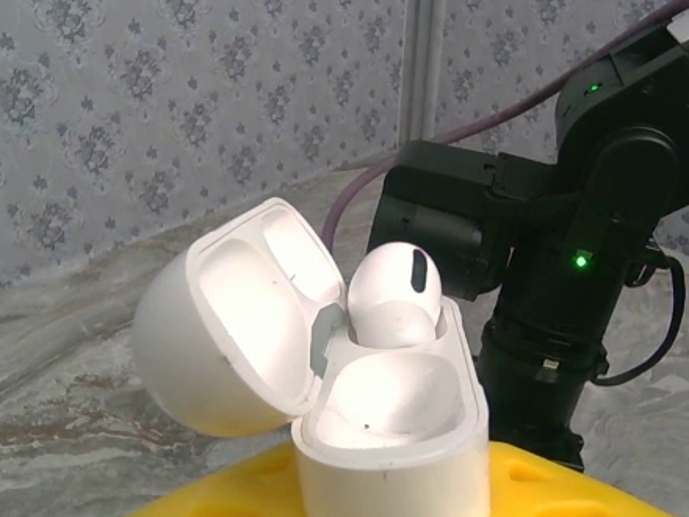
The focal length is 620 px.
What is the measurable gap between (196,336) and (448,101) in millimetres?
908

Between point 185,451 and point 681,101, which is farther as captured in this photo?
point 185,451

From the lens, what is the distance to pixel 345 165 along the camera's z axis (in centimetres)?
88.4

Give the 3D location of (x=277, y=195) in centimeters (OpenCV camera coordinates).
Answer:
(-8.4, -8.1, 79.4)

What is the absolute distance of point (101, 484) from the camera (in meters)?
0.406

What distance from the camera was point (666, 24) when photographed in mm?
249

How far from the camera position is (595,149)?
23.9cm

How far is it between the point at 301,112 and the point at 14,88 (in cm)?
34.2

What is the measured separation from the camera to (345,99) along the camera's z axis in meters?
0.850

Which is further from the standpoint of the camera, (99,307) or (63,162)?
(63,162)

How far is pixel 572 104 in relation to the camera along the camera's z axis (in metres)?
0.259

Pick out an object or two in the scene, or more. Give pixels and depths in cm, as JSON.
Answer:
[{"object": "white charging case", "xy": [392, 484], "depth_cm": 5.8}, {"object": "lid", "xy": [234, 320], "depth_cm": 6.3}]

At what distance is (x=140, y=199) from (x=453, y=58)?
0.486m

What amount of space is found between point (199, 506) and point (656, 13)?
282 mm

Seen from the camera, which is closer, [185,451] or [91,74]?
[185,451]

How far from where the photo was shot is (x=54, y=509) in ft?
1.281

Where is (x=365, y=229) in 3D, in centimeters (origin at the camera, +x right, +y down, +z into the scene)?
(2.5, -3.3, 70.4)

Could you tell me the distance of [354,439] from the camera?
2.54 inches
